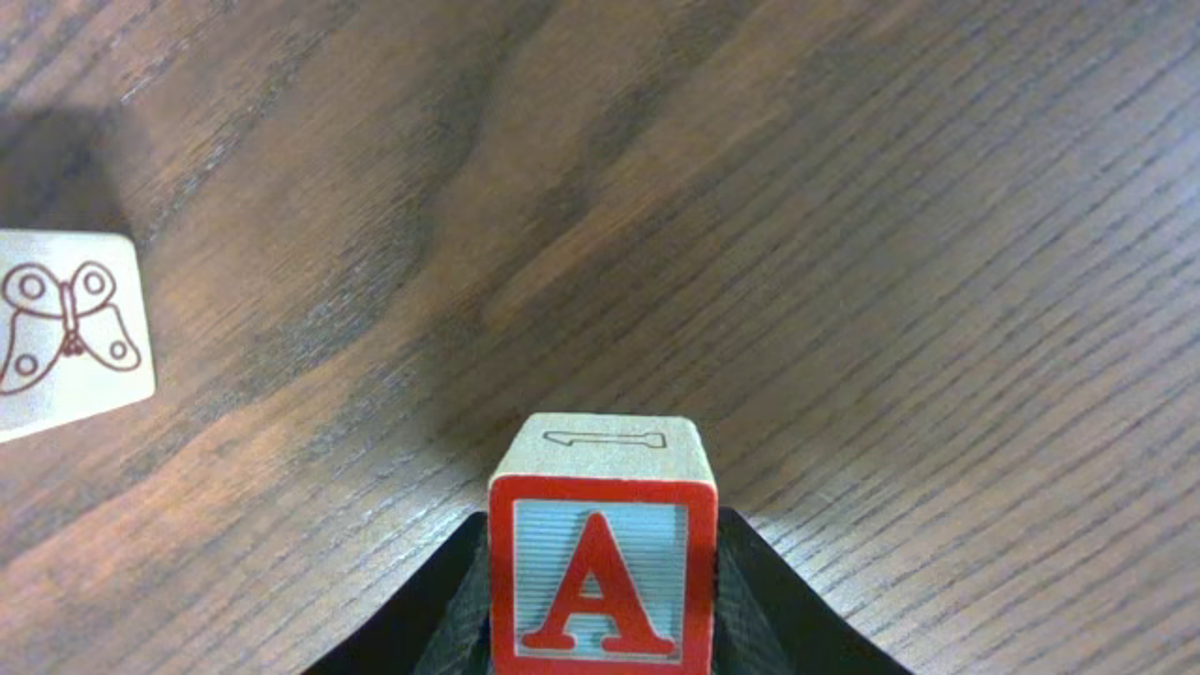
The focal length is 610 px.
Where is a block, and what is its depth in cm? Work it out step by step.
Pixel: (602, 490)
Edges: (490, 544), (715, 544)
Size in pixels = 715 - 490 = 225 px
Physical size ≈ 2.9 cm
Depth = focal length * physical size / size in pixels = 610 * 2.9 / 225 = 7.9 cm
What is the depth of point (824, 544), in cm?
10.8
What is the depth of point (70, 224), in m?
0.110
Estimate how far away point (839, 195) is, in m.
0.100
